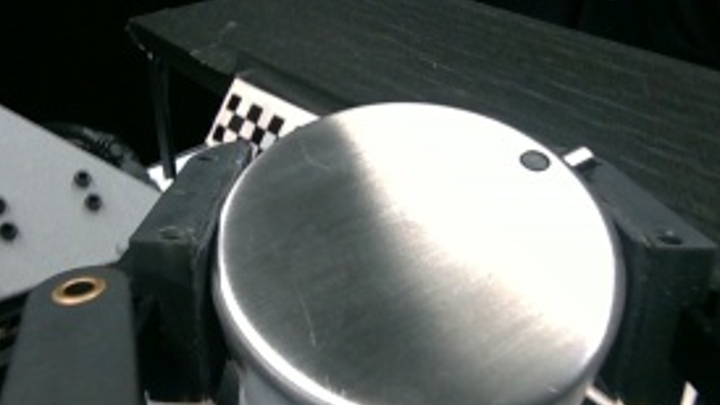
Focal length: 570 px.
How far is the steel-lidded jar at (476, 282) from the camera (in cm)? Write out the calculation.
True span: about 4.1 cm
Opposite edges: (216, 282), (621, 282)
Apparent span = 621 - 216 = 405 px
Distance = focal length * true span / apparent span = 570 * 4.1 / 405 = 5.8 cm
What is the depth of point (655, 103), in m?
0.271
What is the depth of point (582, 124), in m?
0.251
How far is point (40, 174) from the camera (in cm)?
14.5
